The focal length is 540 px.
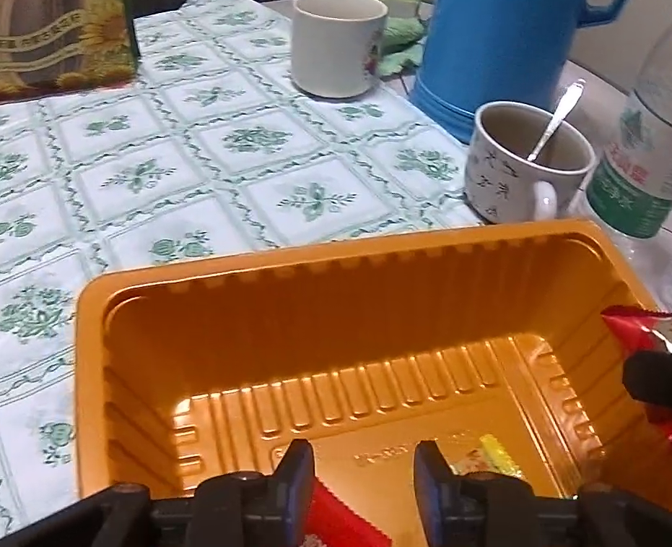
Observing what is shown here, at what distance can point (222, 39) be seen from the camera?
55.6 cm

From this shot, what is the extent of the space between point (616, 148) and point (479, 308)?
0.15m

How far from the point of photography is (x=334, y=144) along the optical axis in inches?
16.47

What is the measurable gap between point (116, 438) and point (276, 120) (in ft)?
1.06

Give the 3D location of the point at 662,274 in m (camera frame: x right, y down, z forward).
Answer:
(0.254, -0.004, 0.366)

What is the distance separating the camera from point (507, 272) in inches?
10.81

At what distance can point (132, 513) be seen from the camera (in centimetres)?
8.3

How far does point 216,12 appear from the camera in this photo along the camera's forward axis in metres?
0.62

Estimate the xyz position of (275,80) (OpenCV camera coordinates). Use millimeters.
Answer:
(-59, -185, 493)

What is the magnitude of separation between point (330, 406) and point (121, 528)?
0.19 meters

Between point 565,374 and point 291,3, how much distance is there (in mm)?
593

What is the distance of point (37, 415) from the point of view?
239 millimetres

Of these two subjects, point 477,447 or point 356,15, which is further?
point 356,15

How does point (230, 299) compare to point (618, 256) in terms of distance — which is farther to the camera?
point (618, 256)

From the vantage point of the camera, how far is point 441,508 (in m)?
0.10

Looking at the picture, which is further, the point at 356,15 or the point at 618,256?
the point at 356,15

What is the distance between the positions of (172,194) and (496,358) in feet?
0.78

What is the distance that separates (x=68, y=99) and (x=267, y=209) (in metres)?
0.26

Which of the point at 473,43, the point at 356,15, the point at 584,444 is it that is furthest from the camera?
the point at 356,15

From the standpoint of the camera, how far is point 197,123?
0.43 m

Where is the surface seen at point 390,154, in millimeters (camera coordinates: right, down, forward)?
(41, -94, 414)

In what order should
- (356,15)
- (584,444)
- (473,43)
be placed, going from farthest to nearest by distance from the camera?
(356,15) > (473,43) > (584,444)

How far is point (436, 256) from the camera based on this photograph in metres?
0.26
